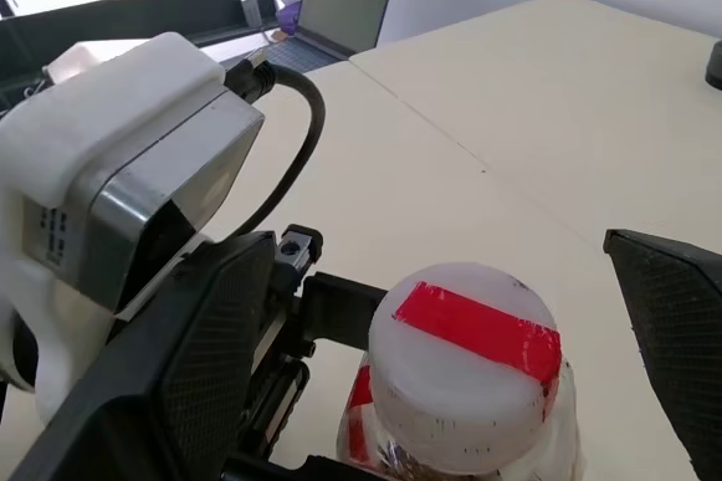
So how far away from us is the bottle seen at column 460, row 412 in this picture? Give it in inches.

Around 3.2 in.

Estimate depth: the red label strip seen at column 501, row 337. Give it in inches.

Around 3.5 in.

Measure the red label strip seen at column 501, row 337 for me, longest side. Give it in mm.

Around 30 mm.

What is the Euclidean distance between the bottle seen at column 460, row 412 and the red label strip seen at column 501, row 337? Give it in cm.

Around 1.6 cm.

